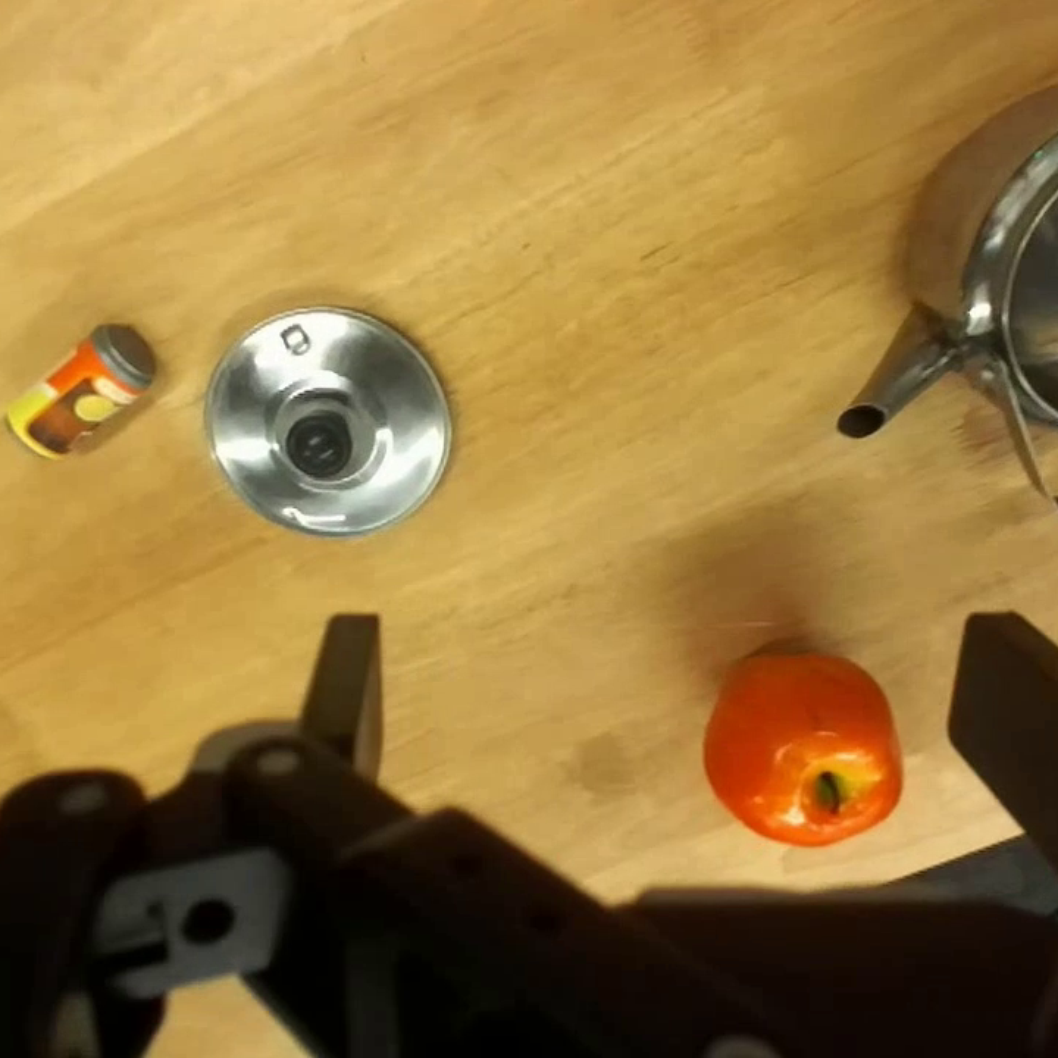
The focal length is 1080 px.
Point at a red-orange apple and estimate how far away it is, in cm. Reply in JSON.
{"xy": [804, 750], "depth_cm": 40.3}
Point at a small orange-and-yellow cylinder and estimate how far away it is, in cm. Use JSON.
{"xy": [81, 391], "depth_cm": 39.5}
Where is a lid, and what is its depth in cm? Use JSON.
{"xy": [328, 420], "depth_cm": 40.0}
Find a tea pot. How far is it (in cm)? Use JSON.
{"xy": [997, 222], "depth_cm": 33.2}
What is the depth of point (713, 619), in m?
0.470
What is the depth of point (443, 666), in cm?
48.1
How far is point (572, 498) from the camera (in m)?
0.444
